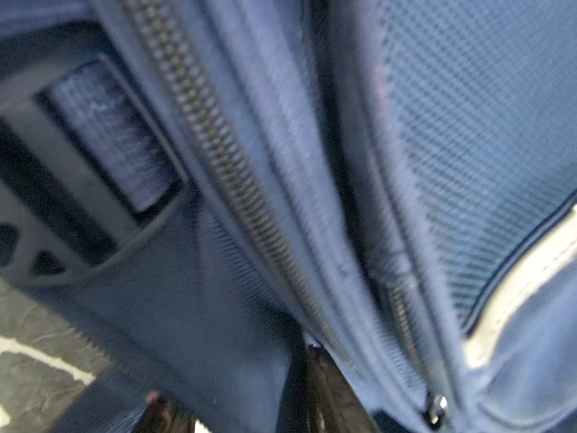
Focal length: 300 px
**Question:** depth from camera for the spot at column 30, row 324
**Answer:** 7.7 centimeters

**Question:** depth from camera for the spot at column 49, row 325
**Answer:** 7.9 centimeters

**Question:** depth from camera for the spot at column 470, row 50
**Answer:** 6.5 centimeters

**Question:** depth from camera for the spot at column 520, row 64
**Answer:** 7.4 centimeters

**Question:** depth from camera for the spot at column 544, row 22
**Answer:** 7.5 centimeters

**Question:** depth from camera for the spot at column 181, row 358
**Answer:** 7.5 centimeters

